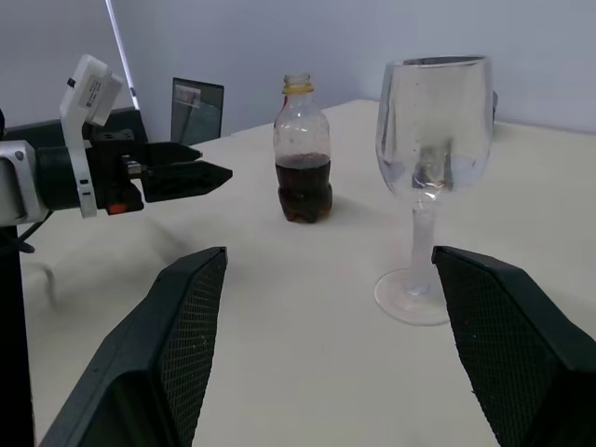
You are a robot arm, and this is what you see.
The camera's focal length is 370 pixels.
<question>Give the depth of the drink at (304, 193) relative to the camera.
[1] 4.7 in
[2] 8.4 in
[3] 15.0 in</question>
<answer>3</answer>
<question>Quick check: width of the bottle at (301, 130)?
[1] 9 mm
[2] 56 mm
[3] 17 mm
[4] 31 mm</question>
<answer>2</answer>
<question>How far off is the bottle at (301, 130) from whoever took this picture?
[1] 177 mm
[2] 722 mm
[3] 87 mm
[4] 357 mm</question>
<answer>4</answer>
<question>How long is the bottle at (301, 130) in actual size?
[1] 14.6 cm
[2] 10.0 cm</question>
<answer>1</answer>
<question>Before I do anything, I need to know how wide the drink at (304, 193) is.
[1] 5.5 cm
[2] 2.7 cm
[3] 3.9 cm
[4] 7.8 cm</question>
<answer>1</answer>
